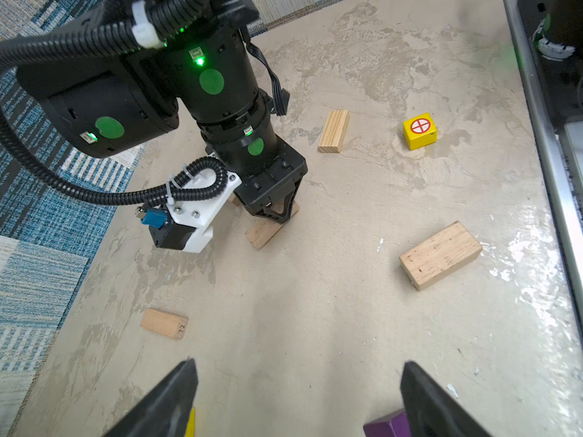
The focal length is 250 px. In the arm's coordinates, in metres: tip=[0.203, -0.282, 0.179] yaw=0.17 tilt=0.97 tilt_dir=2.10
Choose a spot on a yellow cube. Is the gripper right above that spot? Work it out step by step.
Yellow cube: at (420, 128)
Going straight down, the gripper lands at: (377, 336)
Offset right in the image ≈ 0.075 m
Offset up in the image ≈ 0.202 m
Image right, in the arm's axes = (cos(yaw), sin(yaw)) = (cos(0.17), sin(0.17)) = (0.986, 0.169)
Image up, in the arm's axes = (-sin(yaw), cos(yaw)) = (-0.169, 0.986)
Move = offset right · image right + offset up · image up = 0.075 · (0.986, 0.169) + 0.202 · (-0.169, 0.986) = (0.040, 0.212) m
New position = tip + move = (0.203, -0.282) + (0.040, 0.212) = (0.243, -0.070) m
Length of the move = √(0.040² + 0.212²) = 0.216 m
Lined up (within 0.02 m)? 0.216 ≥ 0.02, so no
